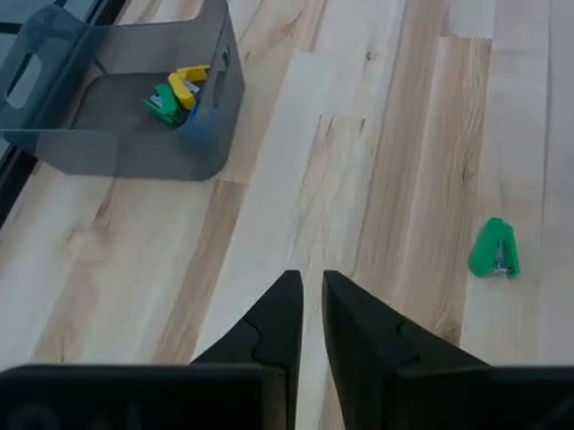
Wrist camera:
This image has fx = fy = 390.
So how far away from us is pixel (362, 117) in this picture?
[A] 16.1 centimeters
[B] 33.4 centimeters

B

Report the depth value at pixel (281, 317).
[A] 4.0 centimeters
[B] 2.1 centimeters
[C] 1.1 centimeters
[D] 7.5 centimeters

D

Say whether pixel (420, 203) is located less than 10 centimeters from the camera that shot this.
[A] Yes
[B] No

B

